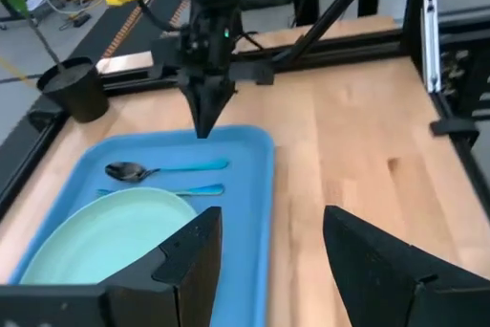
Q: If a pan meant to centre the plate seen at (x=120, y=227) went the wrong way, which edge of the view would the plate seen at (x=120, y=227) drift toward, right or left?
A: left
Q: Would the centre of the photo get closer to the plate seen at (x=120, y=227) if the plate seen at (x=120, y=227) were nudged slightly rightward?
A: yes
